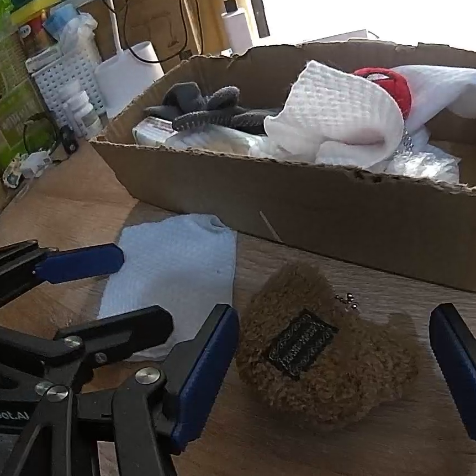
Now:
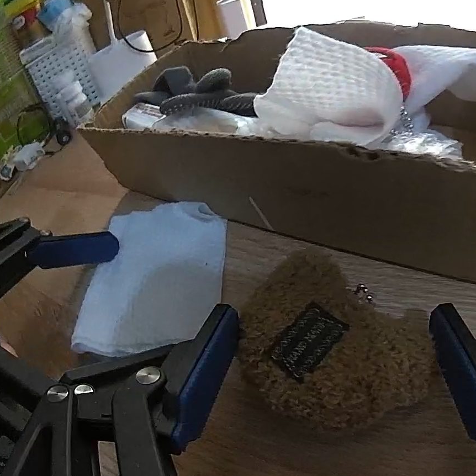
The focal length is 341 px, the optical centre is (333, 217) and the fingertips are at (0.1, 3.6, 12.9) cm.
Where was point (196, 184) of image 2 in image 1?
[207, 197]
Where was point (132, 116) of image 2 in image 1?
[143, 130]
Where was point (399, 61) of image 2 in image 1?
[400, 81]
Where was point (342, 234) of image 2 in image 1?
[347, 247]
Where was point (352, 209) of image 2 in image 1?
[356, 225]
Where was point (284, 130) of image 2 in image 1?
[292, 149]
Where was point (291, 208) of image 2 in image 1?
[299, 223]
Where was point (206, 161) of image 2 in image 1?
[217, 177]
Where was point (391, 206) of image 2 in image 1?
[393, 222]
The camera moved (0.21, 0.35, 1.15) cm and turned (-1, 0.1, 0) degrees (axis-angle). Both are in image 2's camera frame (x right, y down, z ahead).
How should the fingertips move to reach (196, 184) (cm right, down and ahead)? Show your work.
In image 1: (207, 197)
Lens distortion: too large to triangulate
Depth by eye: about 16.4 cm
Right of the camera: about -7.0 cm
Down from the camera: about -1.7 cm
Offset = (right, down, depth) - fingertips = (-7.0, -1.7, 16.4) - (0.1, 3.6, 12.9) = (-7.1, -5.3, 3.5) cm
Is that point where the fingertips would close? no
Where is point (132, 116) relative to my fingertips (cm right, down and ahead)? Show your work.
In image 1: (143, 130)
Lens distortion: too large to triangulate
Depth by eye: about 20.2 cm
Right of the camera: about -14.1 cm
Down from the camera: about -7.1 cm
Offset = (right, down, depth) - fingertips = (-14.1, -7.1, 20.2) - (0.1, 3.6, 12.9) = (-14.2, -10.7, 7.3) cm
Is that point where the fingertips would close? no
